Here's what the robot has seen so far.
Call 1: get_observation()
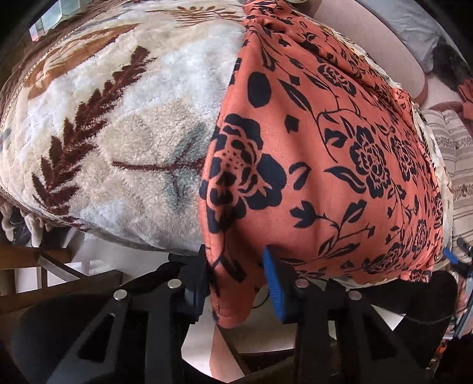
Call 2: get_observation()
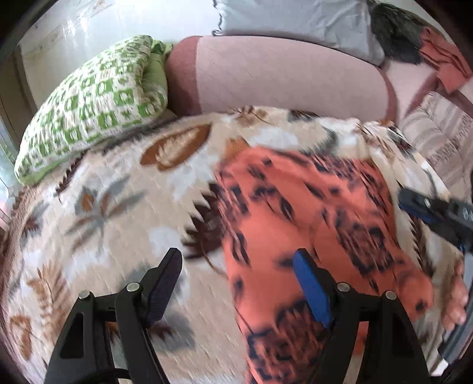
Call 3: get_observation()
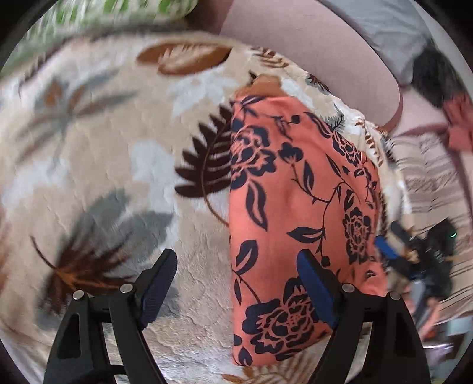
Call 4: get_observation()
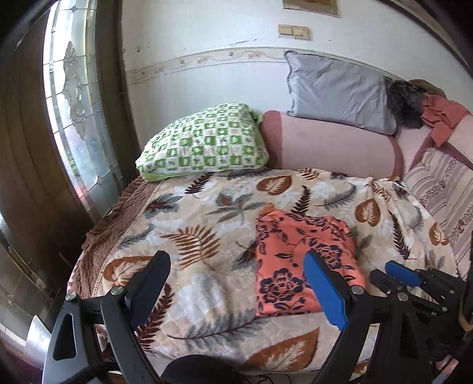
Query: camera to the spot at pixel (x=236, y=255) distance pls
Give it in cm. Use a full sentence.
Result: Relative to the camera, the spot at pixel (x=236, y=255) sits at a depth of 42.2 centimetres.
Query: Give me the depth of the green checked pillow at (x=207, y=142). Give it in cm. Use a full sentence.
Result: Relative to the camera, the green checked pillow at (x=207, y=142) sits at a depth of 65.7 centimetres.
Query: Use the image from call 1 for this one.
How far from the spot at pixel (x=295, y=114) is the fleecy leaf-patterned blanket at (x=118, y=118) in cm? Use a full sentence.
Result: Going straight from the fleecy leaf-patterned blanket at (x=118, y=118) to the spot at pixel (x=295, y=114) covers 11.9 centimetres.
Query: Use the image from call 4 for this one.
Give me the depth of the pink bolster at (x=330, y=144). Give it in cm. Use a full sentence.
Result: In camera coordinates, the pink bolster at (x=330, y=144) has a depth of 72.6 centimetres.
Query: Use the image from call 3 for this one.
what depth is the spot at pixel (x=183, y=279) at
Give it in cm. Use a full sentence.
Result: Measured from the camera, the spot at pixel (x=183, y=279) is 13.8 centimetres away.
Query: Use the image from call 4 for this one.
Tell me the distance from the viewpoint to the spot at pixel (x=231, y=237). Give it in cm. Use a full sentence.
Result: The image puts the spot at pixel (x=231, y=237) at a depth of 47.0 centimetres.
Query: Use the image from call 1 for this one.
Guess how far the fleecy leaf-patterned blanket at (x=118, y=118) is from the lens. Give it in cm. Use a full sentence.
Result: From the lens, the fleecy leaf-patterned blanket at (x=118, y=118) is about 8.9 centimetres away.
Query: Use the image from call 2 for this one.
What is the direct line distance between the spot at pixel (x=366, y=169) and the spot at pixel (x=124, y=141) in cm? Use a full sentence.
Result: The distance separating the spot at pixel (x=366, y=169) and the spot at pixel (x=124, y=141) is roughly 46.6 centimetres.
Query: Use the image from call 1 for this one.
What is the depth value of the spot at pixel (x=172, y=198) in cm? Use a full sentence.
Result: The spot at pixel (x=172, y=198) is at a depth of 10.5 centimetres.
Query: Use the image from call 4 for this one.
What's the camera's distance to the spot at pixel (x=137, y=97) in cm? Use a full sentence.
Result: As far as I can tell, the spot at pixel (x=137, y=97) is 97.9 centimetres from the camera.
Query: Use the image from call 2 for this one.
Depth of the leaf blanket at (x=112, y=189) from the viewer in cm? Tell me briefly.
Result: The leaf blanket at (x=112, y=189) sits 26.6 centimetres from the camera.
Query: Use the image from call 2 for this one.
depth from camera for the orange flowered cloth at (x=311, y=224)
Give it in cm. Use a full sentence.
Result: From the lens, the orange flowered cloth at (x=311, y=224) is about 17.2 centimetres away.
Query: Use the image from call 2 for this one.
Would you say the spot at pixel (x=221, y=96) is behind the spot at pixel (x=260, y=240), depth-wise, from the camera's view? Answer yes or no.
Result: Yes
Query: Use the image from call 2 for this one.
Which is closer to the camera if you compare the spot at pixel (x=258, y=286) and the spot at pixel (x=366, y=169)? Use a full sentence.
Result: In the comparison between the spot at pixel (x=258, y=286) and the spot at pixel (x=366, y=169), the closer to the camera is the spot at pixel (x=258, y=286).
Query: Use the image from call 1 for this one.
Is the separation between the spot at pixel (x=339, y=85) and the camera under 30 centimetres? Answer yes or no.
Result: Yes
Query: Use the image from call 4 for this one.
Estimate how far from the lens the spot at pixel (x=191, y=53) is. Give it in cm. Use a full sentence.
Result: The camera is separated from the spot at pixel (x=191, y=53) by 79.2 centimetres.
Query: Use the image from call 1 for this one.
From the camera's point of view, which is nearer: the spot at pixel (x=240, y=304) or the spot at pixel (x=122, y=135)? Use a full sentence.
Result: Looking at the spot at pixel (x=240, y=304) and the spot at pixel (x=122, y=135), what sits nearer the lens is the spot at pixel (x=122, y=135).
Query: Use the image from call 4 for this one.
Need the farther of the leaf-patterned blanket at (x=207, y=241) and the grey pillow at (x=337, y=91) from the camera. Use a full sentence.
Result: Measured from the camera, the farther of the leaf-patterned blanket at (x=207, y=241) and the grey pillow at (x=337, y=91) is the grey pillow.
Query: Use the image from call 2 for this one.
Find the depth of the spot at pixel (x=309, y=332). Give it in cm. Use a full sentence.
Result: Measured from the camera, the spot at pixel (x=309, y=332) is 10.6 centimetres away.
